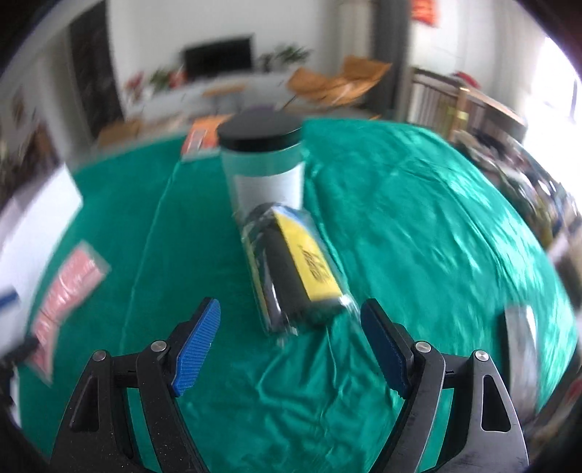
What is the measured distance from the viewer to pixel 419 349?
65mm

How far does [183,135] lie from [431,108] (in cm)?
221.2

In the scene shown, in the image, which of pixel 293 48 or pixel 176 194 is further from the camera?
pixel 293 48

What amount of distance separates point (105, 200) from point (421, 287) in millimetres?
496

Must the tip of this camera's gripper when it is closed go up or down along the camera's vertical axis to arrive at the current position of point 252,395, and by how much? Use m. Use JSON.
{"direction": "down", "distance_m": 0.075}

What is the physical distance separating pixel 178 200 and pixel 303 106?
224.5 cm

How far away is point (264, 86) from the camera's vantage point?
216.1 centimetres

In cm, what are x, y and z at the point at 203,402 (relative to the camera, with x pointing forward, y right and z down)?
(12.9, -6.3, 12.0)

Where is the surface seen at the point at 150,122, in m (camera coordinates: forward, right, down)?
(2.189, -1.751, -1.524)

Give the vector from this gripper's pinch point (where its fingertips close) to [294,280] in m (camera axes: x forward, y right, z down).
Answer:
(0.013, 0.003, -0.012)

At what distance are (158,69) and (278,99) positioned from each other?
162.8 cm

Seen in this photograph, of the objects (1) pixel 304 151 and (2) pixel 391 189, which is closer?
(2) pixel 391 189

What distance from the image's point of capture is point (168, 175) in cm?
34.1

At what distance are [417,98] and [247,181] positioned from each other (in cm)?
235.8

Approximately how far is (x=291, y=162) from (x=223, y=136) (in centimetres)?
5.9

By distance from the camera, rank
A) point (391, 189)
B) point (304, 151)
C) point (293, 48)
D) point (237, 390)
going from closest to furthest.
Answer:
point (237, 390)
point (391, 189)
point (304, 151)
point (293, 48)

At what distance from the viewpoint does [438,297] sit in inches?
7.15

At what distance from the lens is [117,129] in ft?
6.18

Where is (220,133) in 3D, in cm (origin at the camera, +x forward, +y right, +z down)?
(16.2, -5.5, -8.7)

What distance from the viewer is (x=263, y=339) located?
0.17 meters

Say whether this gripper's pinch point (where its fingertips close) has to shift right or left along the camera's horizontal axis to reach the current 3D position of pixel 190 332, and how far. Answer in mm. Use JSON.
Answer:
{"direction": "left", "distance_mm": 40}

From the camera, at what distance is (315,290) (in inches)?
5.39

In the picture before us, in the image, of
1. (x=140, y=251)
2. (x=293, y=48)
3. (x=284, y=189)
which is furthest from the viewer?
(x=293, y=48)

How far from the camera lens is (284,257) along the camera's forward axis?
0.15 meters

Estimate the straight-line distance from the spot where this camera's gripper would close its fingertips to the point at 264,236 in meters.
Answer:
0.06

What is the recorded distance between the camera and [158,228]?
0.25m

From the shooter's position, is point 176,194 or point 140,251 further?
point 176,194
